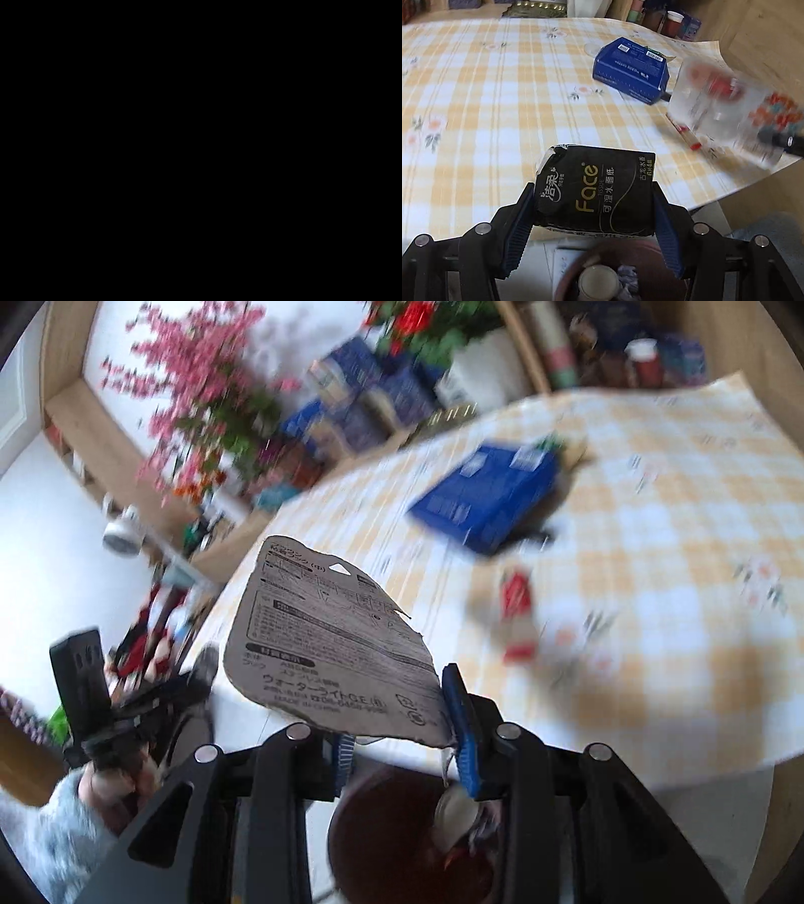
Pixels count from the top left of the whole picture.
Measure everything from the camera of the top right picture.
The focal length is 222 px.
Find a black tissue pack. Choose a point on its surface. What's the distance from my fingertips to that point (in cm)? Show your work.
Where the fingertips would meet: pixel (590, 186), depth ≈ 13.1 cm
Black tissue pack: pixel (596, 187), depth ≈ 10.9 cm
Ahead = object depth - fingertip depth = 10.9 - 13.1 = -2.2 cm
Right of the fingertips ≈ 0.3 cm
Down from the fingertips ≈ -0.5 cm
Distance = √(ahead² + right² + down²) = √((-2.2)² + 0.3² + (-0.5)²) = 2.3 cm
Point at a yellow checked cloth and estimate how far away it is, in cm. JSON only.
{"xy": [448, 105], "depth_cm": 27.3}
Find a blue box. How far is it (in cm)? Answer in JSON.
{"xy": [631, 69], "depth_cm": 37.3}
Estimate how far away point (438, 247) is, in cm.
6.3
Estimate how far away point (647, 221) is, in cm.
9.8
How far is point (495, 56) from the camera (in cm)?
38.1
